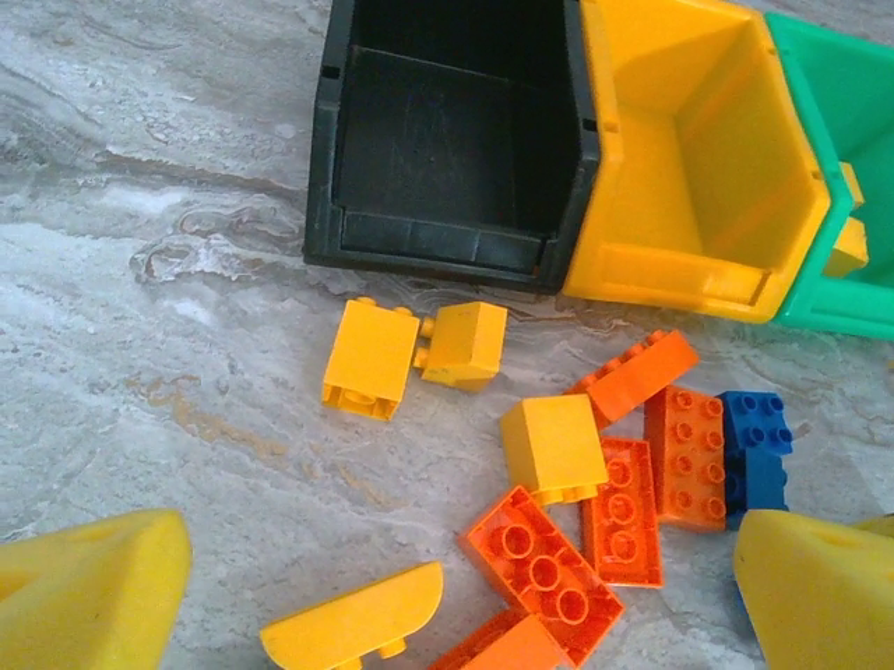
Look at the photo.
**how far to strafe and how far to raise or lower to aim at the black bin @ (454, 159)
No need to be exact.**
0 cm to the left and 3 cm up.

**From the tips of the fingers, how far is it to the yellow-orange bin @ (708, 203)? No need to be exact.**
About 31 cm.

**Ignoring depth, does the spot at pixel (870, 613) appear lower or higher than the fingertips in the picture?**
Lower.

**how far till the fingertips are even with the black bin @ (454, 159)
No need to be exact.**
About 26 cm.

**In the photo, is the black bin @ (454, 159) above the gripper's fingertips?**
Yes.

